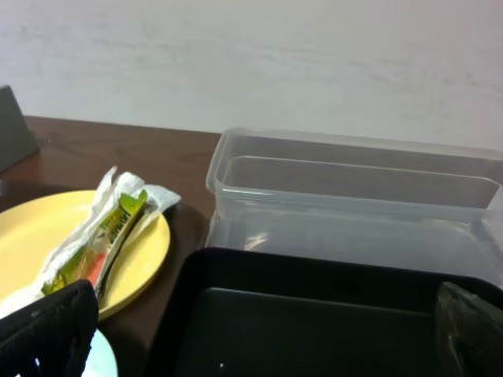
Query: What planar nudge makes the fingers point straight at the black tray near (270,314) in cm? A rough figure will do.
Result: 1cm to the right; 15cm down
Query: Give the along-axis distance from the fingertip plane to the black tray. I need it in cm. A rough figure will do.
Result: ~15cm
